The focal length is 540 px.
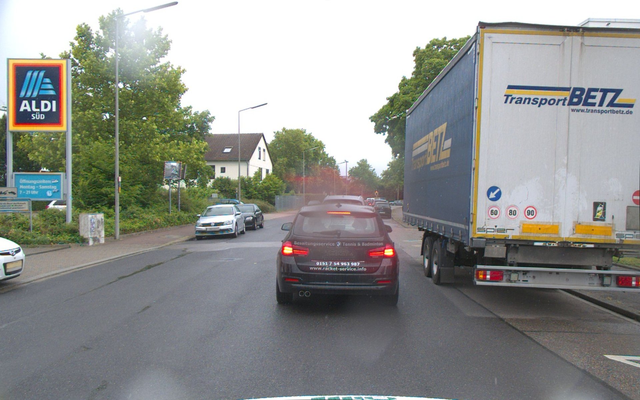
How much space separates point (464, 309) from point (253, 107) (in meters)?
38.4

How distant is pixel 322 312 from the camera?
691 cm

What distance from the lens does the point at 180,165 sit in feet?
97.5

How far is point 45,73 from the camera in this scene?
19277mm

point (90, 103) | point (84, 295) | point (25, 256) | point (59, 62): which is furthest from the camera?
point (90, 103)

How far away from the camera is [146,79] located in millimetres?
28721

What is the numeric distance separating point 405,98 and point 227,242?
20514mm

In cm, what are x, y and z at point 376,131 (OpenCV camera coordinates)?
(391, -478, 4118)

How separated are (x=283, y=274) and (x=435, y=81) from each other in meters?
5.41

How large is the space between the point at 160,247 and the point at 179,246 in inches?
36.7

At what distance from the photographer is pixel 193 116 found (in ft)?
130

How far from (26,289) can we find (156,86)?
20.8 metres

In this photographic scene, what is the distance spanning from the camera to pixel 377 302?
7032 mm

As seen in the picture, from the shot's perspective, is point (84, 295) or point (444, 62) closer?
point (444, 62)

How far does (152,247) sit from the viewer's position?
1885 cm

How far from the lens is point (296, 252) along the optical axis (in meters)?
7.06

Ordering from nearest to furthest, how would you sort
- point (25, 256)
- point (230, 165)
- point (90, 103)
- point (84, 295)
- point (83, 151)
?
point (84, 295), point (25, 256), point (83, 151), point (90, 103), point (230, 165)

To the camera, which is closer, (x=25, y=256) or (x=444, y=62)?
(x=444, y=62)

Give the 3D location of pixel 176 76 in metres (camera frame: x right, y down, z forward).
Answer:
(-8.53, -6.57, 30.80)

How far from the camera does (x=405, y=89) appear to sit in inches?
1504

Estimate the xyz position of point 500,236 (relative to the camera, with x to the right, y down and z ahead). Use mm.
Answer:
(2351, 509, 7213)

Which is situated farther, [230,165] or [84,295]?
[230,165]

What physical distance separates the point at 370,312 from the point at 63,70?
54.3ft
